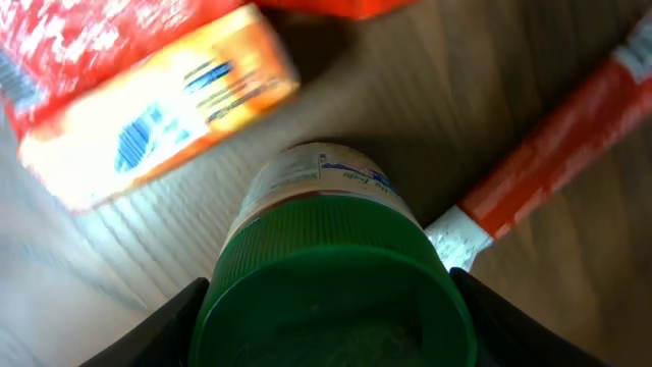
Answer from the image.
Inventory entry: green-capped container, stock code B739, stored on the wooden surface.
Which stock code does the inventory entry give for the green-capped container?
The stock code given is B739.

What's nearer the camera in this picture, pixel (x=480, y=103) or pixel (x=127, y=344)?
pixel (x=127, y=344)

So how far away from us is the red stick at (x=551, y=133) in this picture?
approximately 5.4 inches

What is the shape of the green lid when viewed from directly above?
Round

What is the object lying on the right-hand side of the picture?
It is a long, thin red item with a whitish end.

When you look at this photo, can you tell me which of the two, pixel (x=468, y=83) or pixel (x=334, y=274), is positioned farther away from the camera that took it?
pixel (x=468, y=83)

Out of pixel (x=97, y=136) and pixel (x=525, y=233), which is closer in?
pixel (x=97, y=136)

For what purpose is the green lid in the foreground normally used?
Closing a container

